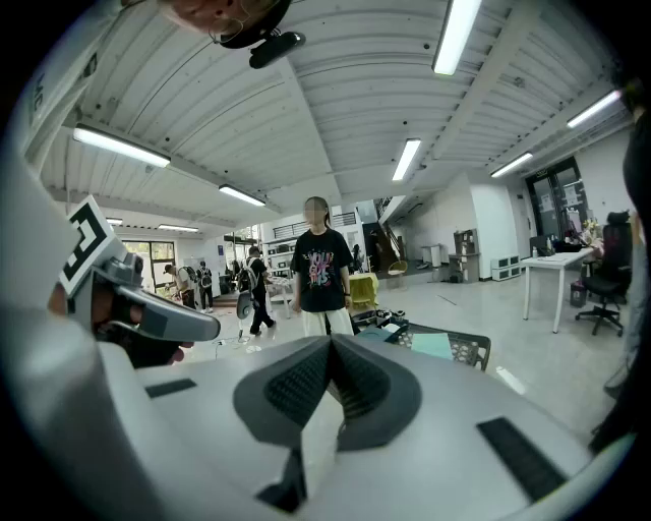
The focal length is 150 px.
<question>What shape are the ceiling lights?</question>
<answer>Long, narrow rectangles</answer>
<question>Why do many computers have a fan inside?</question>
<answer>The fan moves air over hot parts such as the processor to keep them from overheating.</answer>
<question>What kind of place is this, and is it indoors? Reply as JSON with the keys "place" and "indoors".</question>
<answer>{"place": "large open workshop or office space", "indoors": true}</answer>
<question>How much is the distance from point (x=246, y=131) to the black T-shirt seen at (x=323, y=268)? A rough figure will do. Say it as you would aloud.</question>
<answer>two hundred eleven centimetres</answer>
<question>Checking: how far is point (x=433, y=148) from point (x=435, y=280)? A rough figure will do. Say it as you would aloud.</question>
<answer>three hundred forty-six centimetres</answer>
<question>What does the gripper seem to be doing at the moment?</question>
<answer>Holding a thin, pale object</answer>
